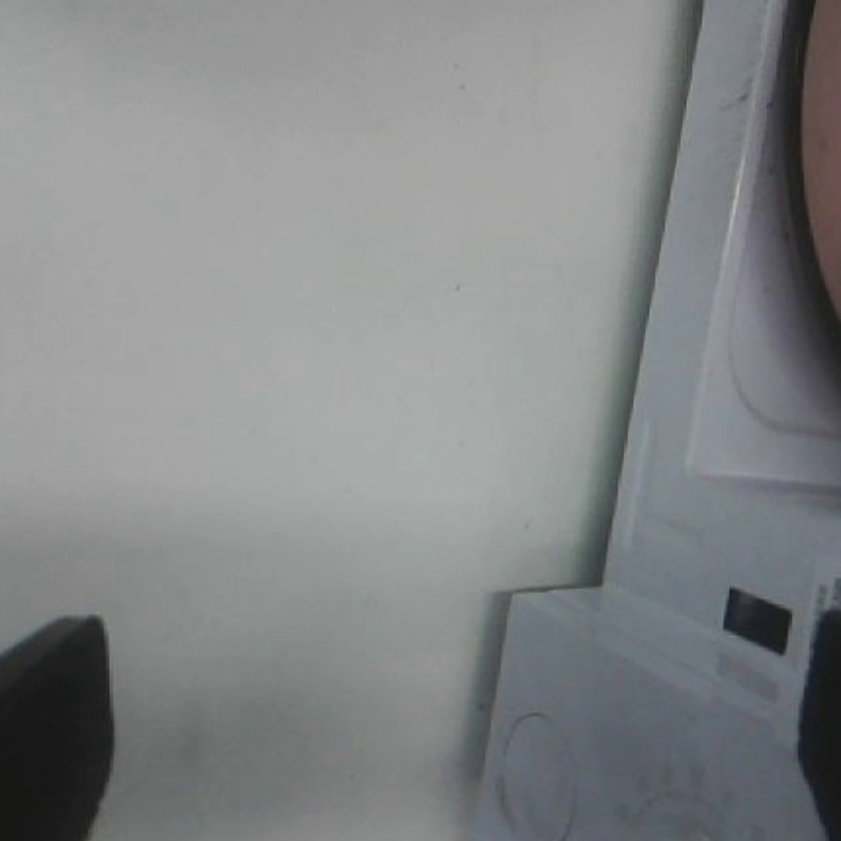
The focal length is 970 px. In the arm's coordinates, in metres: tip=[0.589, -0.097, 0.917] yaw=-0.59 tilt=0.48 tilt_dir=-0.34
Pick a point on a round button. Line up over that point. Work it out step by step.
Round button: at (540, 791)
Spot straight below the gripper: (165, 408)
Offset right in the image ≈ 0.089 m
Offset up in the image ≈ -0.109 m
Image right, in the arm's axes = (cos(yaw), sin(yaw)) = (cos(-0.59), sin(-0.59)) = (0.831, -0.556)
Image up, in the arm's axes = (-sin(yaw), cos(yaw)) = (0.556, 0.831)
Move = offset right × image right + offset up × image up = 0.089 × (0.831, -0.556) + (-0.109) × (0.556, 0.831) = (0.013, -0.140) m
New position = tip + move = (0.589, -0.097) + (0.013, -0.140) = (0.602, -0.237) m
Distance to move = √(0.013² + (-0.140)²) = 0.141 m
Already lined up (within 0.02 m)? 0.141 ≥ 0.02, so no
